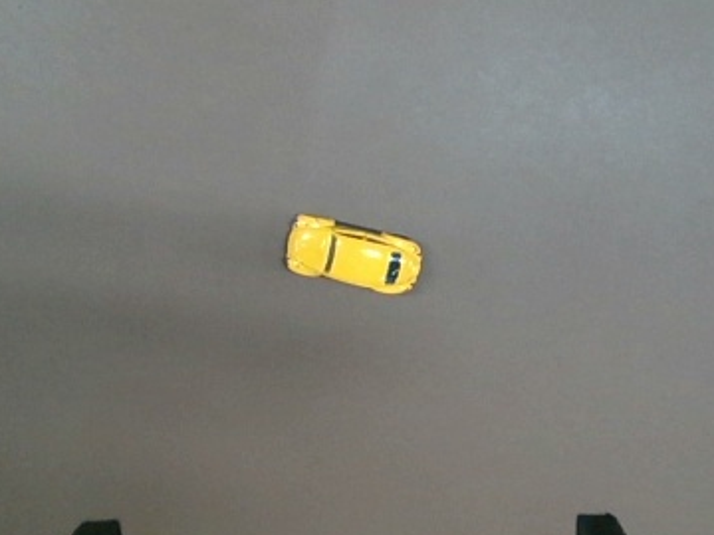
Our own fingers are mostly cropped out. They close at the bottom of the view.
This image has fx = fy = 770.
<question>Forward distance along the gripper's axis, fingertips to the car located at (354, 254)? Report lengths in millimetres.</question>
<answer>~432 mm</answer>
